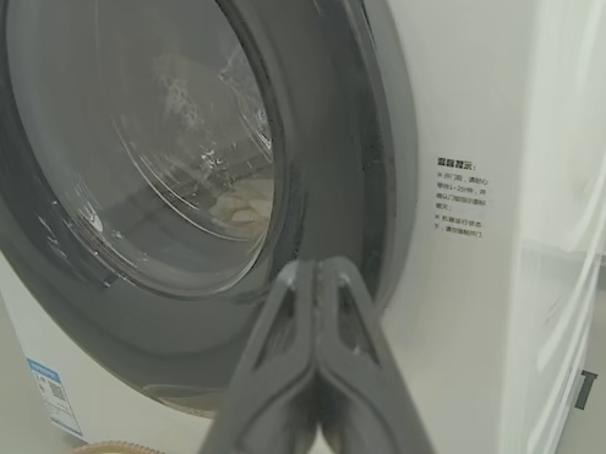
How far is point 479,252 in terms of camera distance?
0.351 m

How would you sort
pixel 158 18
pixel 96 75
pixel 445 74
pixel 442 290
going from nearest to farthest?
pixel 445 74, pixel 442 290, pixel 158 18, pixel 96 75

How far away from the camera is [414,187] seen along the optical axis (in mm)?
350

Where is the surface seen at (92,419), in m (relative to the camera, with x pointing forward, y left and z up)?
(0.747, 0.251, -0.230)

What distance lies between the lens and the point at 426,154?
343 mm

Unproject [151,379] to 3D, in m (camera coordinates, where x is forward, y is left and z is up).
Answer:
(0.539, 0.131, -0.133)

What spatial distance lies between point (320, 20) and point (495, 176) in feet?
0.411

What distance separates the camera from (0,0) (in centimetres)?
50.5

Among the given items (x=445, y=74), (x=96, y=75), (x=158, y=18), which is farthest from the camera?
(x=96, y=75)

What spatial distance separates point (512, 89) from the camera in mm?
301

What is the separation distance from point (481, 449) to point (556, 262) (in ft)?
0.461

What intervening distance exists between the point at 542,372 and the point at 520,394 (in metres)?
0.081

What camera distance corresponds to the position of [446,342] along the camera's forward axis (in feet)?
1.291

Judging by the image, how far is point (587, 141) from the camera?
1.439 feet

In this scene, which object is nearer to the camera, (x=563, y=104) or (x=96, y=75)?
(x=563, y=104)

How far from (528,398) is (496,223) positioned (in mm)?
172

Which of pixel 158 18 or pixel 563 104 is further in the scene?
pixel 158 18

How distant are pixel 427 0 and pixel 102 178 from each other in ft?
1.307

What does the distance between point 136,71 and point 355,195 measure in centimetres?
29.1

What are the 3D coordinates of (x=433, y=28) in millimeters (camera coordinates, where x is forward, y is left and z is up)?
(310, -68, 103)

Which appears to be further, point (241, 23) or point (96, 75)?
point (96, 75)

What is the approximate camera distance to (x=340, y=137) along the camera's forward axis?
32.8 centimetres

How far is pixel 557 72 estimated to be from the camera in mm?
323
